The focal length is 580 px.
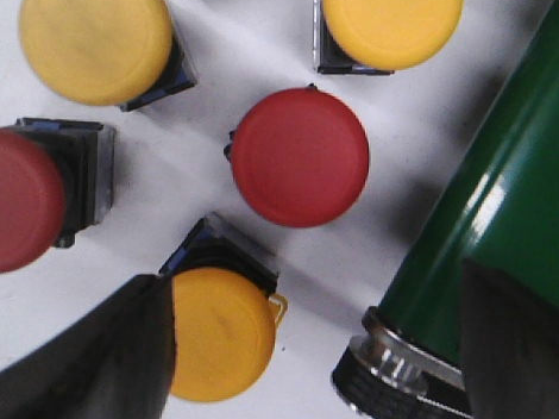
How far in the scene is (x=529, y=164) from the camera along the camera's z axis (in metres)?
0.17

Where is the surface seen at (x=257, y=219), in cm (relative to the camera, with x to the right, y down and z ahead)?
(-0.9, 0.4, 23.7)

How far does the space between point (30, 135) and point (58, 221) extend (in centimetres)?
4.3

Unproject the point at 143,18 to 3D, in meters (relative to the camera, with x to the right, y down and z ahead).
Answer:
(-0.035, -0.049, 0.150)

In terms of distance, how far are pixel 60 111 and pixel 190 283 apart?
0.10 m

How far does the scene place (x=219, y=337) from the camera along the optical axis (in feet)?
0.55

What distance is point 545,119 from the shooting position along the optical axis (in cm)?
16.5

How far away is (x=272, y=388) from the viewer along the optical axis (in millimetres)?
251

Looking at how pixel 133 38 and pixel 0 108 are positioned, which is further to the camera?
pixel 0 108

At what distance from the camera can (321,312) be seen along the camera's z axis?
24.5 cm

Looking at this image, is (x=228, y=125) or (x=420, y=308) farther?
(x=228, y=125)

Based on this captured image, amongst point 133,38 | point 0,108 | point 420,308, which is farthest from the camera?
point 0,108

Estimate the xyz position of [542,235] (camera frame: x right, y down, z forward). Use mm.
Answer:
(78, 8, 170)

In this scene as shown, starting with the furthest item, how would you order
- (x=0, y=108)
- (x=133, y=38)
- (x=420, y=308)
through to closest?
(x=0, y=108)
(x=420, y=308)
(x=133, y=38)

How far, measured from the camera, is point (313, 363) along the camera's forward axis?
0.820 ft

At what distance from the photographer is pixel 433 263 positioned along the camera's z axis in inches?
6.80

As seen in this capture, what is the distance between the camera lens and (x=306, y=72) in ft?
0.75

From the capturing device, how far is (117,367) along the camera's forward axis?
0.295 ft

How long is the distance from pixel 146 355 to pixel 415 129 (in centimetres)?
16.0

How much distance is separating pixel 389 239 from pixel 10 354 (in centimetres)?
15.8

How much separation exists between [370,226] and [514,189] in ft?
0.26

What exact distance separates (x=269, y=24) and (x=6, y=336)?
6.31 inches

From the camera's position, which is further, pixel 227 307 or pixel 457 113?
pixel 457 113
